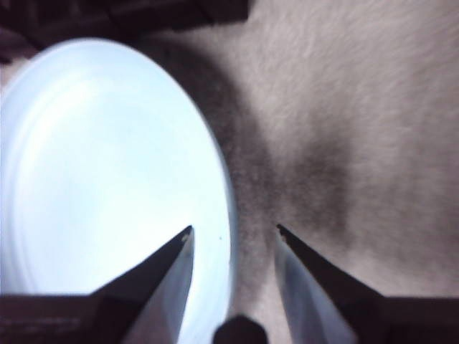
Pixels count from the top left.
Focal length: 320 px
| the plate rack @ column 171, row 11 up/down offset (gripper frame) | 9 cm up |
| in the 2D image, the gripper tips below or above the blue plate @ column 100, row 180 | below |
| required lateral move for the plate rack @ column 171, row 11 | left |
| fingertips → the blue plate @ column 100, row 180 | 12 cm |
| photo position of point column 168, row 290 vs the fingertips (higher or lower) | lower |
